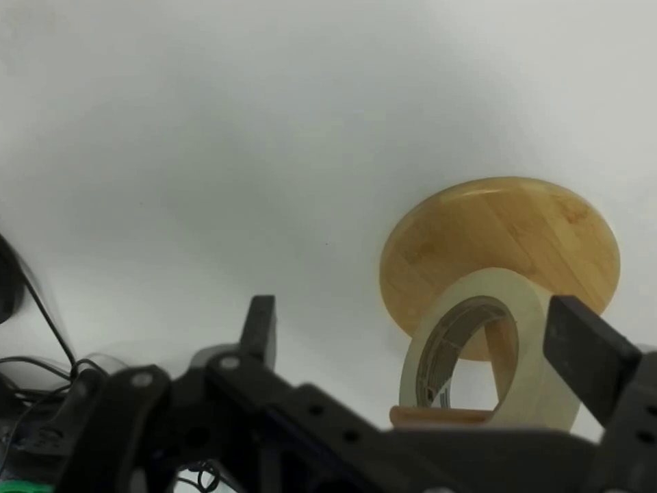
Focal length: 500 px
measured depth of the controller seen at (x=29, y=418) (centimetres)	49.2
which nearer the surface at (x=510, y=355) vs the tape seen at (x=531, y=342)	tape seen at (x=531, y=342)
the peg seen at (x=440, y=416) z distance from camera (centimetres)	26.1
